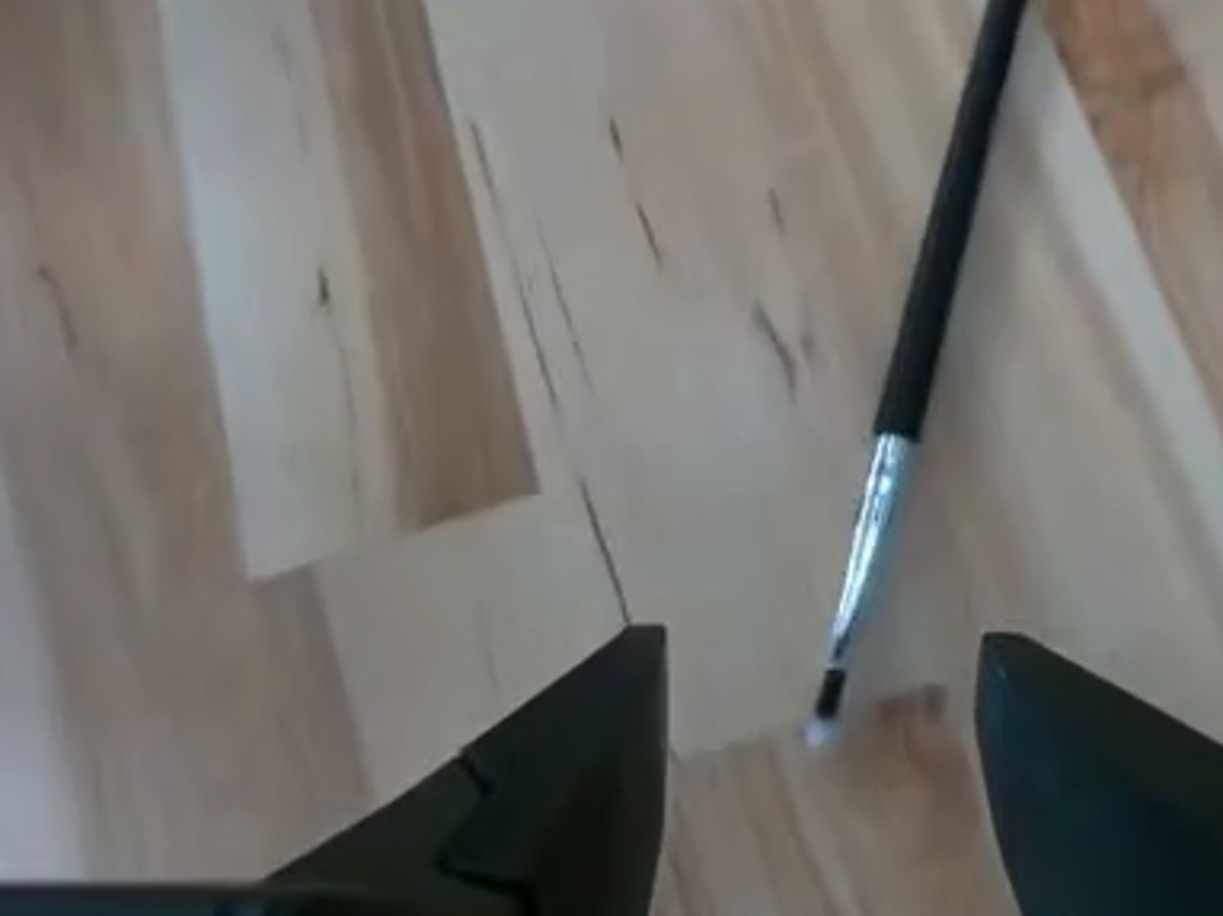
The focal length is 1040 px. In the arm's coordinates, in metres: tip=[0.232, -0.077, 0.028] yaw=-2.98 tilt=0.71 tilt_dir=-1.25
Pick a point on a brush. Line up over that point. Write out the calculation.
Brush: at (934, 269)
Where the gripper would land: (836, 728)
Gap right in the image ~ 0.015 m
Gap up in the image ~ 0.060 m
Image right, in the arm's axes = (cos(yaw), sin(yaw)) = (cos(-2.98), sin(-2.98)) = (-0.987, -0.161)
Image up, in the arm's axes = (-sin(yaw), cos(yaw)) = (0.161, -0.987)
Move = gap right * image right + gap up * image up = 0.015 * (-0.987, -0.161) + 0.060 * (0.161, -0.987) = (-0.005, -0.062) m
Goal = tip + move = (0.232, -0.077) + (-0.005, -0.062) = (0.227, -0.139) m
Length of the move = sqrt((-0.005)**2 + (-0.062)**2) = 0.062 m
Already lined up (within 0.02 m)? 0.062 >= 0.02, so no
